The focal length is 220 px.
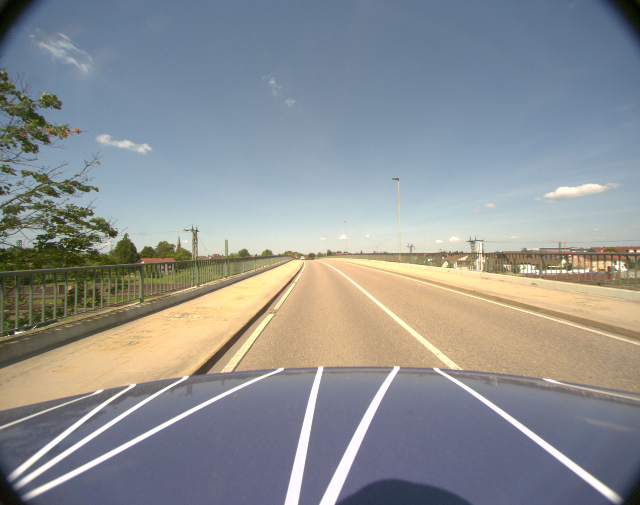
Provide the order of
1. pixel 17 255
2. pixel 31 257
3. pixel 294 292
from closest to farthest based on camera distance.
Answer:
pixel 17 255
pixel 31 257
pixel 294 292

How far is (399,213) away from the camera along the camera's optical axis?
21558 mm

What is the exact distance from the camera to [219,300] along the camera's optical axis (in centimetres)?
740

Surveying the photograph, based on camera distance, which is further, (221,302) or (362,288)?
(362,288)

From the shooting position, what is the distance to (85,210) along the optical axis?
7.05m

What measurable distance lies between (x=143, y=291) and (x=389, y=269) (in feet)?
51.9

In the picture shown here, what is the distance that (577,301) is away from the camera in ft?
20.0

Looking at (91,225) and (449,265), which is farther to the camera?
(449,265)

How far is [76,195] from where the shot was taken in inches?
254

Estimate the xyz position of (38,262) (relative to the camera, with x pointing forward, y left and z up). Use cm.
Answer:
(631, 792, -22)

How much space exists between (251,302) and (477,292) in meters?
7.72

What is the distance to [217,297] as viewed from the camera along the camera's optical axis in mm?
7843

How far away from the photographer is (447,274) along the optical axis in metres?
13.0

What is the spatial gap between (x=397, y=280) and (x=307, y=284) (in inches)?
191

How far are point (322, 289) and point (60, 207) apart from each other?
8.97m

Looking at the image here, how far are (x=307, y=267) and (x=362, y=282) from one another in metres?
13.9

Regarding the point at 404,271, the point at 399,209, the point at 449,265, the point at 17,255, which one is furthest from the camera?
the point at 399,209

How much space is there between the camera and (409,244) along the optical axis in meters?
56.0

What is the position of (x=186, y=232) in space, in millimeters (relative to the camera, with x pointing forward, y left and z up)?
(31426, 18823, 3125)

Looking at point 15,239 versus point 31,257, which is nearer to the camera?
point 15,239

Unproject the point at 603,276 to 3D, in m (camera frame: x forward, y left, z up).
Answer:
(6.04, -7.58, -0.59)

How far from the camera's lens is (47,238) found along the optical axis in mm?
6301

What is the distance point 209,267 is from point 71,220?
12.6ft
